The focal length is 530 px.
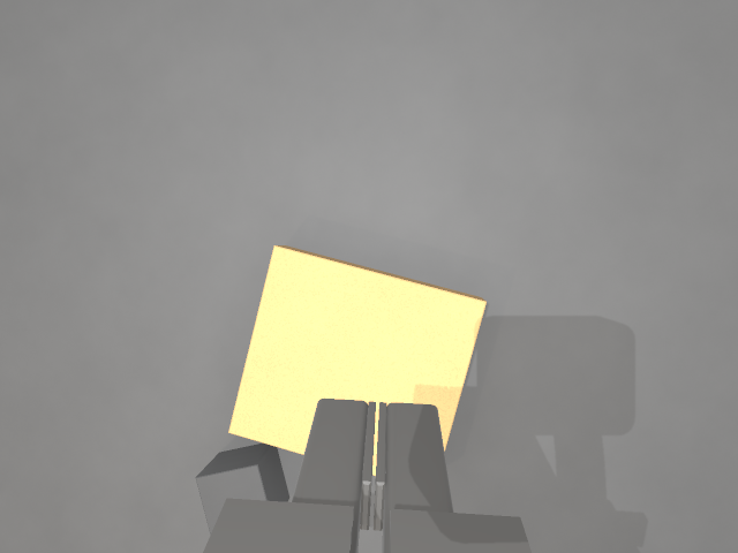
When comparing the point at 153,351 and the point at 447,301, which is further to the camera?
the point at 153,351

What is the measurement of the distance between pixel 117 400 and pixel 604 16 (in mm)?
431

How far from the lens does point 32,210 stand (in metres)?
0.386

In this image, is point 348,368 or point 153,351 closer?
point 348,368

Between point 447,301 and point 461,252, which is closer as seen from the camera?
point 447,301

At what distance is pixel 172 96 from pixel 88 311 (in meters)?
0.168

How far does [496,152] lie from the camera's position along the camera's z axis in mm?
354

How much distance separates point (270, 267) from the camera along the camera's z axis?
1.123 feet

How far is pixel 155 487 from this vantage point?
39.0 cm

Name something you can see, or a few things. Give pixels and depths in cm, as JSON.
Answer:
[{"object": "box", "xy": [349, 346], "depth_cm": 34.1}, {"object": "cube", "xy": [241, 478], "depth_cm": 33.9}]

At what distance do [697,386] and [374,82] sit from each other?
0.298m

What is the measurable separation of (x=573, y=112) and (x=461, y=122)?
0.240ft

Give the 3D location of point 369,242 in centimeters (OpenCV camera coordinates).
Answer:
(0.0, -2.4, 36.5)

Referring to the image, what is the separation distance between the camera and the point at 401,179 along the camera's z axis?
36.1 cm

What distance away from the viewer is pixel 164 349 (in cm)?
38.3

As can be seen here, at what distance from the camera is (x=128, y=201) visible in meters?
0.379

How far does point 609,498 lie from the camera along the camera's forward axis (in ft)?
1.184

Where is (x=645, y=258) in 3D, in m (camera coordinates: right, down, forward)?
(0.183, -0.012, 0.350)
